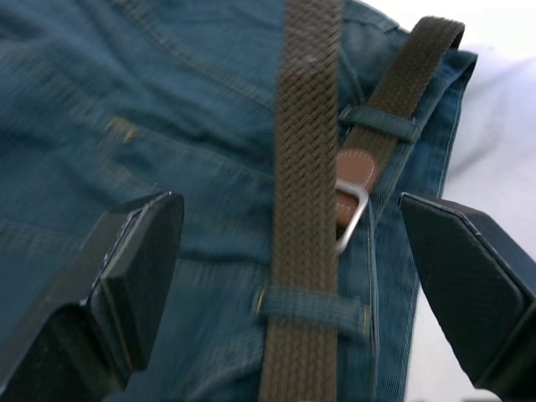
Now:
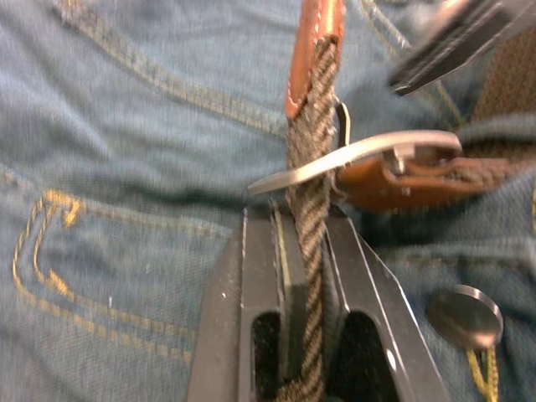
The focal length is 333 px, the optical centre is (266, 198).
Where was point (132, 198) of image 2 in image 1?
[167, 132]
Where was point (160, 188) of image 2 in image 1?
[182, 125]
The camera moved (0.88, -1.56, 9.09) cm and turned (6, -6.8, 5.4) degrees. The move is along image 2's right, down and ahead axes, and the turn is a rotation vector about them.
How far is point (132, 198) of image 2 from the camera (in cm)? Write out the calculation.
Match in image 1: (167, 132)
Lens distortion: small
With the camera's turn undone = (167, 132) rotated by (-6, 6.8, -5.4) degrees = (206, 176)
Disparity in x = 206 - 132 = 74 px
Pixels from centre = 206 - 266 = -60 px
Depth = (focal length · move right - pixels from centre · move ahead) / disparity = (333 · 0.88 - (-60) · 9.09) / 74 = (293.04 - (-545.4)) / 74 = 838.44 / 74 = 11.3 cm
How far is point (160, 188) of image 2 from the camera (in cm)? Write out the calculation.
Match in image 1: (182, 125)
Lens distortion: small
With the camera's turn undone = (182, 125) rotated by (-6, 6.8, -5.4) degrees = (219, 168)
Disparity in x = 219 - 160 = 59 px
Pixels from centre = 219 - 266 = -47 px
Depth = (focal length · move right - pixels from centre · move ahead) / disparity = (333 · 0.88 - (-47) · 9.09) / 59 = (293.04 - (-427.23)) / 59 = 720.27 / 59 = 12.2 cm
